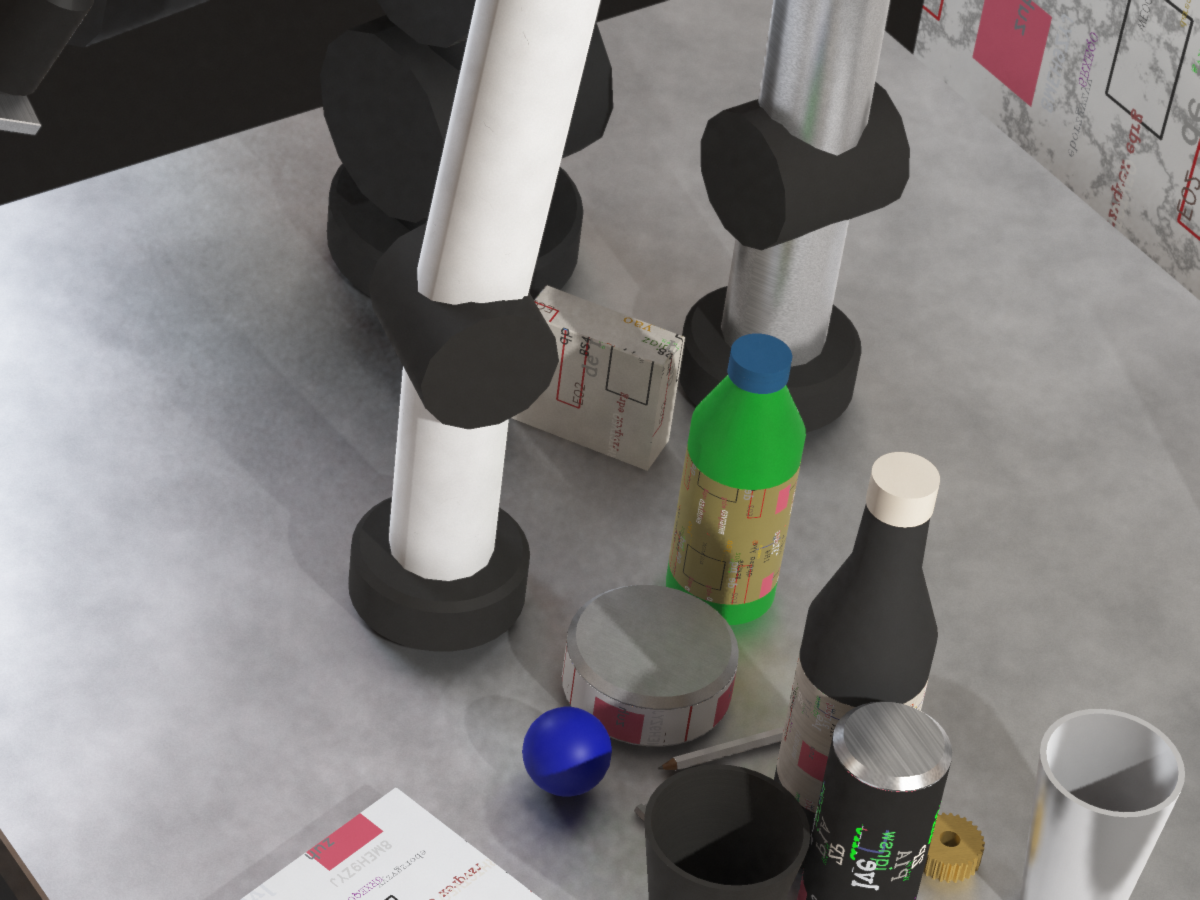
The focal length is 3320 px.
Input: I'd like to know the distance between the gear near column 954, row 849 and the spot at pixel column 631, row 459. No need to be exact.
Output: 1 foot
Input: Less than 3 feet between the lens and the cup near column 1105, row 779? True or false?
Output: False
Input: What's the camera's distance to the can near column 650, row 664? No need to be exact.
Output: 5 feet
